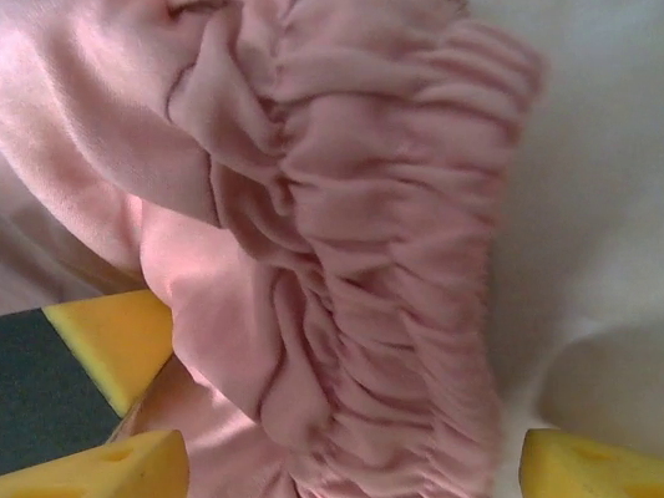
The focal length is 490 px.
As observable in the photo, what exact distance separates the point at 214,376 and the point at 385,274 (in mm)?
46

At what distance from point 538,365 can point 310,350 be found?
0.047 meters

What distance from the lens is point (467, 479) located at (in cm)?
8.9

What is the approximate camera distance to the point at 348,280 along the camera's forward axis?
0.088 metres

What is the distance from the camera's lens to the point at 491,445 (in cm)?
8.8

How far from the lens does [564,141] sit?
0.088 m

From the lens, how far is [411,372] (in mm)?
88

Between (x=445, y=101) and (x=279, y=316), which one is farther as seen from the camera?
(x=279, y=316)

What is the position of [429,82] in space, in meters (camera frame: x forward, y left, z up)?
(0.083, -0.016, 0.028)

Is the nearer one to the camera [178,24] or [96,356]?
[178,24]

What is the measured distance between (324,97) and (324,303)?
0.122 ft

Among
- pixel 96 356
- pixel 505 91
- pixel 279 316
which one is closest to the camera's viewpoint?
pixel 505 91

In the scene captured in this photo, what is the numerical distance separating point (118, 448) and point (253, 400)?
0.027m

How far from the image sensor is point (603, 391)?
0.090 m

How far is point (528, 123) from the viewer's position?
92 mm

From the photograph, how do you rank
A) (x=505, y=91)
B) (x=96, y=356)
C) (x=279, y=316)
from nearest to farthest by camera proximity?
(x=505, y=91) → (x=279, y=316) → (x=96, y=356)

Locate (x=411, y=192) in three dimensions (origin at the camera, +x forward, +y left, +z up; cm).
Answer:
(8.3, -1.4, 1.0)

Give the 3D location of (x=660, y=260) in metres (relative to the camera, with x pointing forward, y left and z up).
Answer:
(0.081, -0.056, -0.002)

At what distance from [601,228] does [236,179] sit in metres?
0.068

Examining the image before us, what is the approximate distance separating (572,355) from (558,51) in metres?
0.057

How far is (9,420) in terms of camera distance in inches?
4.71

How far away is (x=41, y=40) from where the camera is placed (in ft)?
0.350
